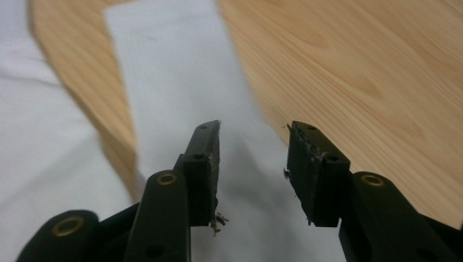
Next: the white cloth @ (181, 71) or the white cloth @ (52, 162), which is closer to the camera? The white cloth @ (52, 162) is nearer the lens.
